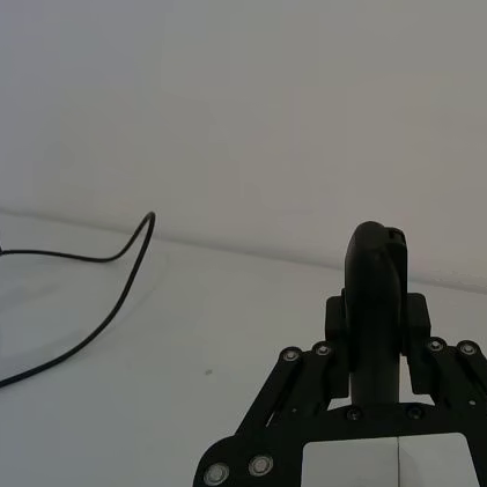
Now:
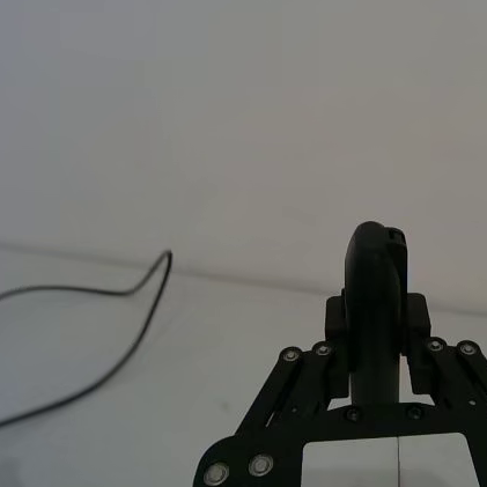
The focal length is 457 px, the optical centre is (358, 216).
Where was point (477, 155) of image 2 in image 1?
[476, 126]
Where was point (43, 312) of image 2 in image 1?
[16, 277]
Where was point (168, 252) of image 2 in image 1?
[150, 216]
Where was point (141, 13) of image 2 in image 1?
out of view
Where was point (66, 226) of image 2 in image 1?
[42, 188]
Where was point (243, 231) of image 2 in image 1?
[229, 199]
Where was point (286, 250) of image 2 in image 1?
[273, 220]
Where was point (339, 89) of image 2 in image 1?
[334, 51]
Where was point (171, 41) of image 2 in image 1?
out of view
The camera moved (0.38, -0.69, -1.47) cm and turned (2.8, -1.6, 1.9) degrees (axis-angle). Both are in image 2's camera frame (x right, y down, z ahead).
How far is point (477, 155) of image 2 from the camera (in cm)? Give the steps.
In image 1: (476, 126)
Lens distortion: small
With the camera's turn undone = (476, 126) rotated by (-2.8, 1.6, -1.9) degrees = (486, 144)
Parallax in y = 144 - 155 = -11 px
Pixels from centre = 144 - 216 = -72 px
Depth = (focal length * move down - pixels from centre * move ahead) / parallax = (457 * (-0.69) - (-72) * (-1.47)) / (-11) = (-315.33 - 105.84) / (-11) = -421.17 / (-11) = 38.3 cm
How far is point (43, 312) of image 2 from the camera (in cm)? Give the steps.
In image 1: (16, 277)
Lens distortion: too large to triangulate
Estimated depth ≈ 41.1 cm
